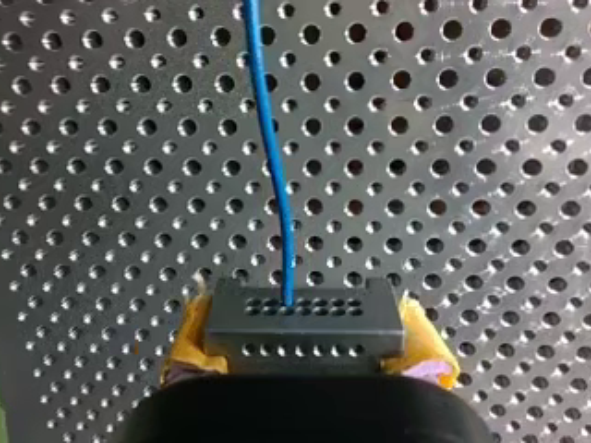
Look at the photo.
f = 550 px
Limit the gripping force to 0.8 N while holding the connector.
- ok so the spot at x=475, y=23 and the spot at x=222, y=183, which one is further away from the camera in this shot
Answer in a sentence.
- That's the spot at x=222, y=183.
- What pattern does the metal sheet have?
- It is covered in rows of round holes.
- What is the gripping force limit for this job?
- 0.8 N
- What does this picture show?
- A gripper's view of a dark connector block with a single wire running up from it, in front of a metal sheet.
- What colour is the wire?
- The wire is blue.
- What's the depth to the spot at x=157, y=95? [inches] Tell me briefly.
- Estimated at 10.4 in.
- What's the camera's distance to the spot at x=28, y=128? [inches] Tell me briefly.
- Around 11.1 in.
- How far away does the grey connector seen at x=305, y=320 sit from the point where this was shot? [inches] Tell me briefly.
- 4.5 in, roughly.
